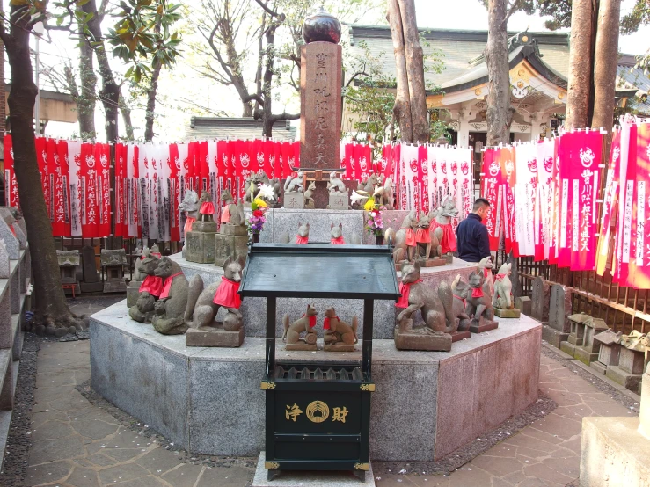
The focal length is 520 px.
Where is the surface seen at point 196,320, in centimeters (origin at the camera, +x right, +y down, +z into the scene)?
(-132, 79, 540)

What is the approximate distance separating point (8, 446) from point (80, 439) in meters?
0.63

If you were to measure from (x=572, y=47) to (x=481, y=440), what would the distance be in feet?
25.8

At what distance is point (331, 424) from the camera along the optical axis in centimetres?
441

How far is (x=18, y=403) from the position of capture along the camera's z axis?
604cm

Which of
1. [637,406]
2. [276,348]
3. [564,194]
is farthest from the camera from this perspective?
[564,194]

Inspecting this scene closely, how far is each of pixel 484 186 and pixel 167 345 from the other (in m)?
7.86

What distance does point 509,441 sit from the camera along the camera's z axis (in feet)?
17.8

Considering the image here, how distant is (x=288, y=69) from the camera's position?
1728 centimetres

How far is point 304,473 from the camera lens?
177 inches

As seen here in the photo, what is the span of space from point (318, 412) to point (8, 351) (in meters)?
3.68

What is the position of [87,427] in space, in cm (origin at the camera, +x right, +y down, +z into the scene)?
(-251, 195, 554)

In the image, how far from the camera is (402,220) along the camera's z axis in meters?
8.37

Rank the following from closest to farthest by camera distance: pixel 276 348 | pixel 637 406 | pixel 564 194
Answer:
pixel 276 348 → pixel 637 406 → pixel 564 194

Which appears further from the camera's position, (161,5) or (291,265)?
(161,5)

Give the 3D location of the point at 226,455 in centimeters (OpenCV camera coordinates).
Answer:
(-94, 202, 499)

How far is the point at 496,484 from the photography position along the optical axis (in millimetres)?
4617

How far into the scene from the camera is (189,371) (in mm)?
4938

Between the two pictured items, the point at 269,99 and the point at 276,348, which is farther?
the point at 269,99

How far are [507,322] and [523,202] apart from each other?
12.3ft

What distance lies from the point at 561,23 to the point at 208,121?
47.0 ft

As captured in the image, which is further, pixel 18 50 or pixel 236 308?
pixel 18 50

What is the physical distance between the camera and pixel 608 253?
24.7 feet
